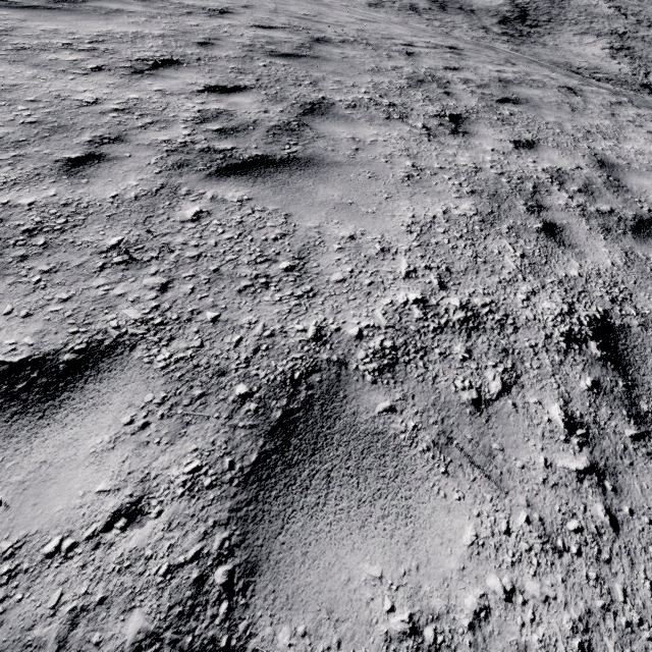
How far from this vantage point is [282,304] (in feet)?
6.52

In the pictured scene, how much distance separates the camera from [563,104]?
6707 mm

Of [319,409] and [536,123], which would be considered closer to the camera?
[319,409]

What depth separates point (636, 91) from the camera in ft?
147

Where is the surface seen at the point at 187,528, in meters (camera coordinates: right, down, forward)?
(-0.51, 0.75, 1.21)

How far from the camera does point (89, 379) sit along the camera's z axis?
151cm

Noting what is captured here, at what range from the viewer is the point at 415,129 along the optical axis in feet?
13.9

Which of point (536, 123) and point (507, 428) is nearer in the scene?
point (507, 428)

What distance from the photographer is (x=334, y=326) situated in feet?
6.35

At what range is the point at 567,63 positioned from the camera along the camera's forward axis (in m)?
46.9

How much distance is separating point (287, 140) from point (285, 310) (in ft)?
7.81

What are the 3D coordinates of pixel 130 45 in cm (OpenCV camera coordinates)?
(-277, -399, 463)

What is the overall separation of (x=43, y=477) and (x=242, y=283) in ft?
4.22

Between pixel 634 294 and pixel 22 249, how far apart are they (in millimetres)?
4336

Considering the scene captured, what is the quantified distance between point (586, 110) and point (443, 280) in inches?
293

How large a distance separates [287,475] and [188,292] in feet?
3.89

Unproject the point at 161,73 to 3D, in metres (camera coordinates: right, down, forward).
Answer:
(-2.05, -3.14, 4.06)

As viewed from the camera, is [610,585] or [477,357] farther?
[477,357]

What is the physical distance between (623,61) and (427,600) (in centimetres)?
8409

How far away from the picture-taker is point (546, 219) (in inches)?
127

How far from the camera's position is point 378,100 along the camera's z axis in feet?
15.8

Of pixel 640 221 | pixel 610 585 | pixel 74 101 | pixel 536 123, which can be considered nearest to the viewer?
pixel 610 585

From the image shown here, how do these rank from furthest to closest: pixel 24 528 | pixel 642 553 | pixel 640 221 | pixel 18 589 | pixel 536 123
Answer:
pixel 536 123 → pixel 640 221 → pixel 642 553 → pixel 24 528 → pixel 18 589
